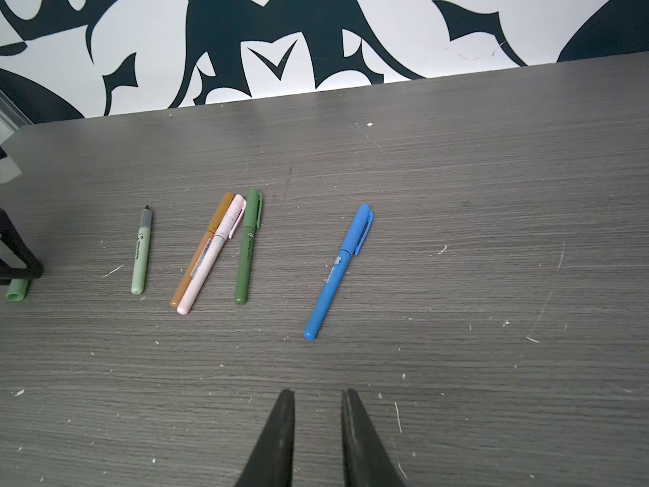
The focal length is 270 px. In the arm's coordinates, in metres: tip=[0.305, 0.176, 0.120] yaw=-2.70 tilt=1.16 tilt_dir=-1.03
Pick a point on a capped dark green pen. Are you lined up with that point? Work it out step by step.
Capped dark green pen: pixel (248, 248)
Spot straight below the gripper: (351, 439)
Error right in the picture ≈ -0.091 m
Error up in the picture ≈ 0.151 m
Picture right, in the arm's axes = (cos(yaw), sin(yaw)) = (cos(-2.70), sin(-2.70)) = (-0.904, -0.427)
Picture up, in the arm's axes = (-sin(yaw), cos(yaw)) = (0.427, -0.904)
Move = error right × picture right + error up × picture up = -0.091 × (-0.904, -0.427) + 0.151 × (0.427, -0.904) = (0.147, -0.098) m
Target = tip + move = (0.305, 0.176) + (0.147, -0.098) = (0.452, 0.078) m
Distance to move = √(0.147² + (-0.098)²) = 0.177 m
Lined up (within 0.02 m)? 0.177 ≥ 0.02, so no
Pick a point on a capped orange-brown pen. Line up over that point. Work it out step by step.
Capped orange-brown pen: pixel (200, 248)
Spot straight below the gripper: (351, 439)
Error right in the picture ≈ -0.143 m
Error up in the picture ≈ 0.157 m
Picture right, in the arm's axes = (cos(yaw), sin(yaw)) = (cos(-2.70), sin(-2.70)) = (-0.904, -0.427)
Picture up, in the arm's axes = (-sin(yaw), cos(yaw)) = (0.427, -0.904)
Move = error right × picture right + error up × picture up = -0.143 × (-0.904, -0.427) + 0.157 × (0.427, -0.904) = (0.196, -0.081) m
Target = tip + move = (0.305, 0.176) + (0.196, -0.081) = (0.501, 0.095) m
Distance to move = √(0.196² + (-0.081)²) = 0.212 m
Lined up before moving (within 0.02 m)? 0.212 ≥ 0.02, so no
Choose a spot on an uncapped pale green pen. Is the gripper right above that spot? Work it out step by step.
Uncapped pale green pen: pixel (140, 253)
Spot straight below the gripper: (351, 439)
Error right in the picture ≈ -0.214 m
Error up in the picture ≈ 0.162 m
Picture right, in the arm's axes = (cos(yaw), sin(yaw)) = (cos(-2.70), sin(-2.70)) = (-0.904, -0.427)
Picture up, in the arm's axes = (-sin(yaw), cos(yaw)) = (0.427, -0.904)
Move = error right × picture right + error up × picture up = -0.214 × (-0.904, -0.427) + 0.162 × (0.427, -0.904) = (0.263, -0.055) m
Target = tip + move = (0.305, 0.176) + (0.263, -0.055) = (0.568, 0.121) m
Distance to move = √(0.263² + (-0.055)²) = 0.269 m
Lined up (within 0.02 m)? 0.269 ≥ 0.02, so no
